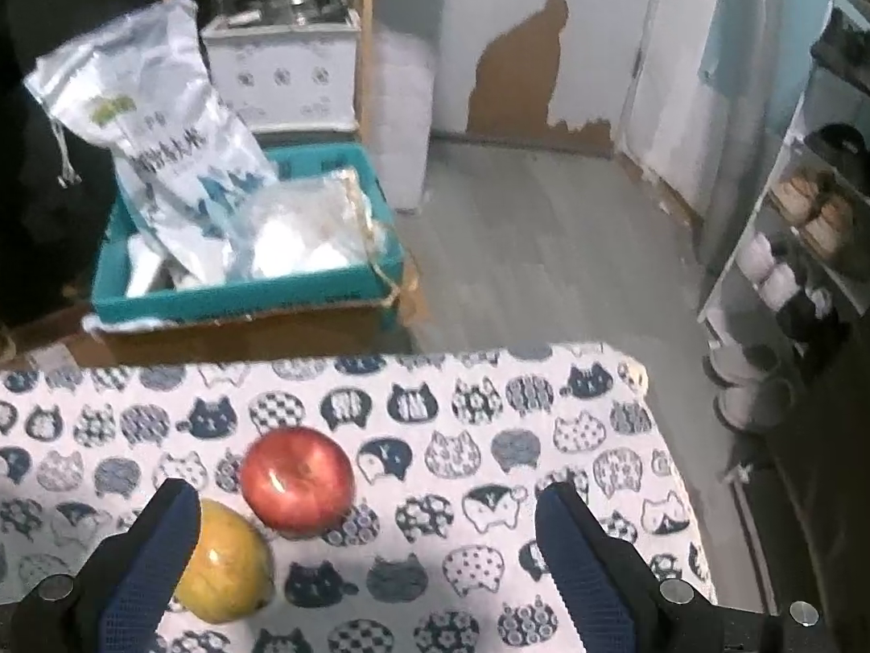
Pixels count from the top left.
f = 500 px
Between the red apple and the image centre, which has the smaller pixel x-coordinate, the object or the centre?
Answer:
the object
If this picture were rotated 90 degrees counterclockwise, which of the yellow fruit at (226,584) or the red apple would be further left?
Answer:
the red apple
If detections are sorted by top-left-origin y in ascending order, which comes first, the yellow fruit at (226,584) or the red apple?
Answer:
the red apple
